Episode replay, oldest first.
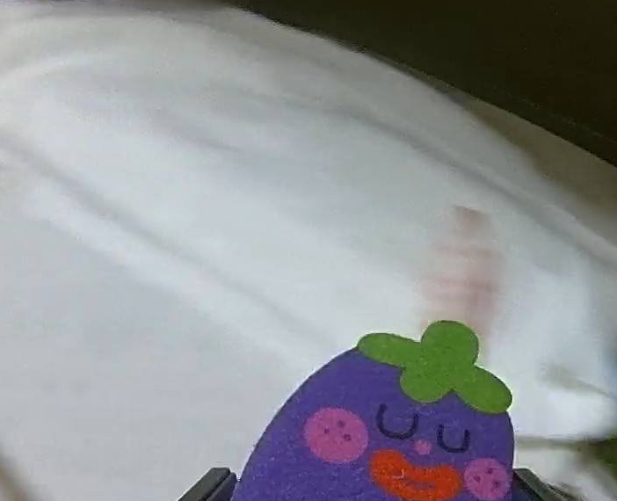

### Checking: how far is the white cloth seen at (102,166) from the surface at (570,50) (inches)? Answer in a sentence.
Measured point to point, the white cloth seen at (102,166) and the surface at (570,50) are 13.1 inches apart.

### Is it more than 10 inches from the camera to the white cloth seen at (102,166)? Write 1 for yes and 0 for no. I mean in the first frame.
1

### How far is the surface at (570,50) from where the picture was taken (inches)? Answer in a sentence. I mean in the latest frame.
The surface at (570,50) has a depth from the camera of 16.8 inches.

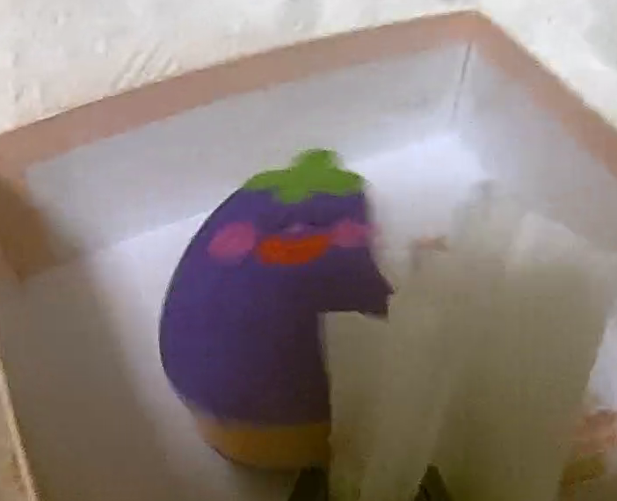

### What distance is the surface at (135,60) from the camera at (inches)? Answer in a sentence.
The depth at the surface at (135,60) is 11.3 inches.

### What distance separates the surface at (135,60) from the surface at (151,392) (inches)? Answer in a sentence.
The distance separating the surface at (135,60) and the surface at (151,392) is roughly 6.0 inches.

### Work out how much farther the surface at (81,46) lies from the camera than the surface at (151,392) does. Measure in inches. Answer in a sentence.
The depth of the surface at (81,46) exceeds that of the surface at (151,392) by 2.1 inches.

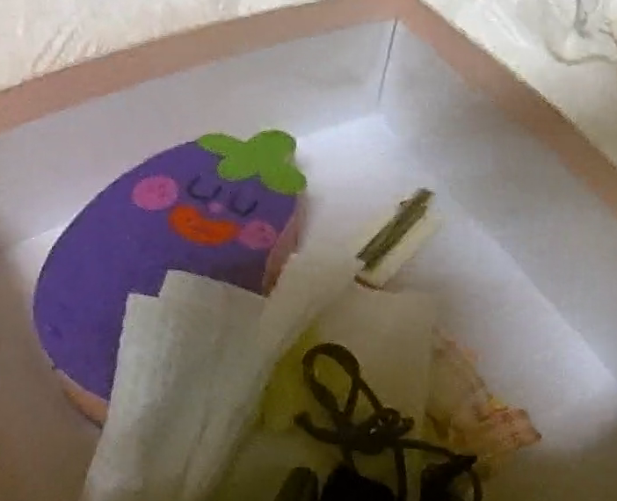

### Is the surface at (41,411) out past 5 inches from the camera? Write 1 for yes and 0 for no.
1

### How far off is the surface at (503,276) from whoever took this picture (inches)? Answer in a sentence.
The camera sees the surface at (503,276) at a depth of 9.3 inches.

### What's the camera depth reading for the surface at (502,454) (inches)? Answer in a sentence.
In this image, the depth of the surface at (502,454) is roughly 7.5 inches.

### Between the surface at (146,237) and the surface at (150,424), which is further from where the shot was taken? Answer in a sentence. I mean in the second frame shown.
Of the surface at (150,424) and the surface at (146,237), the one sitting further away is the surface at (146,237).

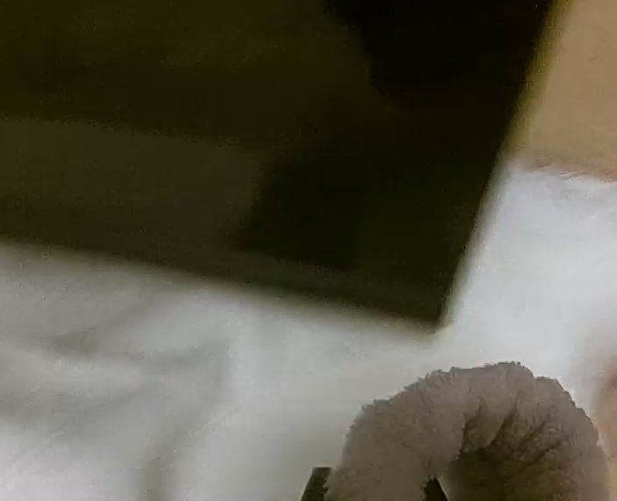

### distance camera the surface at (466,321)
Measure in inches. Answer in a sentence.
The surface at (466,321) has a depth from the camera of 15.0 inches.

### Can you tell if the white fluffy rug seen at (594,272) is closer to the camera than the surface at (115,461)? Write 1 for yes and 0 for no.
0

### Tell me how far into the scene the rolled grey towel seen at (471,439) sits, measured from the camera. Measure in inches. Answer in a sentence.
From where the picture was taken, the rolled grey towel seen at (471,439) is about 4.3 inches away.

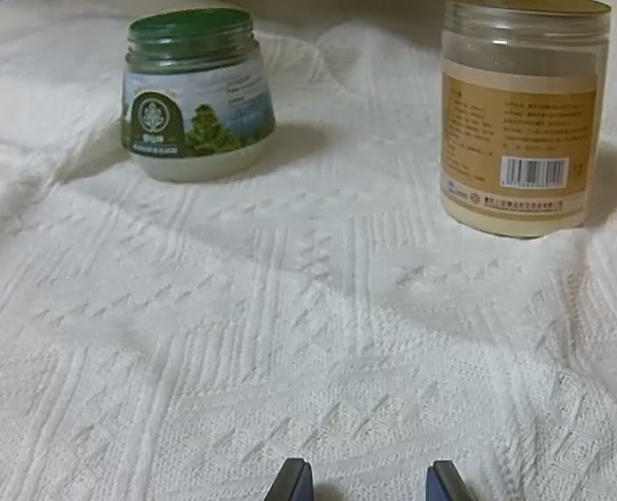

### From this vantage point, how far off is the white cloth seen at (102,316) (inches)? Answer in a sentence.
The distance from the camera to the white cloth seen at (102,316) is 9.3 inches.

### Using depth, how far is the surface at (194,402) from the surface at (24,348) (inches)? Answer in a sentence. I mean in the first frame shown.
In the real scene, the surface at (194,402) and the surface at (24,348) are separated by 3.5 inches, point to point.

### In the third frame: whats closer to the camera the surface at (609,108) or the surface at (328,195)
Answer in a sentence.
Of the surface at (328,195) and the surface at (609,108), the one nearer the lens is the surface at (328,195).

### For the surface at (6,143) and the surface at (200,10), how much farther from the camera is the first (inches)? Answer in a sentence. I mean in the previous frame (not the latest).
Along the viewing axis, the surface at (6,143) lies beyond the surface at (200,10) by 1.8 inches.

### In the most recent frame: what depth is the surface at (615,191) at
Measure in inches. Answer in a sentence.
The range from the camera to the surface at (615,191) is 12.2 inches.

